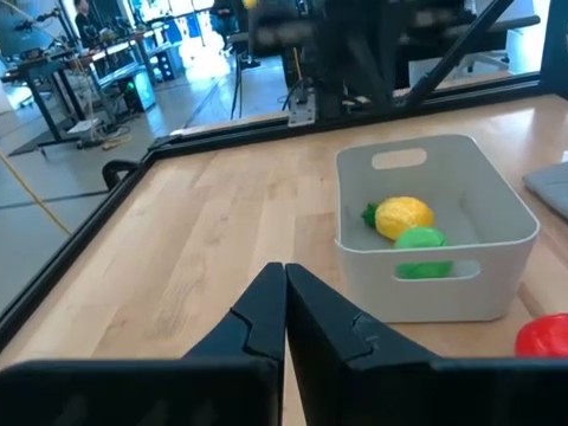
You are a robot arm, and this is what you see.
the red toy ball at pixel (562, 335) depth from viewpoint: 22.8 cm
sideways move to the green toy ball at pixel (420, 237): right 13.2 cm
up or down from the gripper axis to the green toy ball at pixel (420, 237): down
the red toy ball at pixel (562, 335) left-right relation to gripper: right
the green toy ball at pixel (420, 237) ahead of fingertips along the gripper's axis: 20.1 cm
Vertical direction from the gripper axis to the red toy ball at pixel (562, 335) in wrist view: down
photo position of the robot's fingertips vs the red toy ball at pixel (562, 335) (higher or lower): higher
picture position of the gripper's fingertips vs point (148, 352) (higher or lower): higher
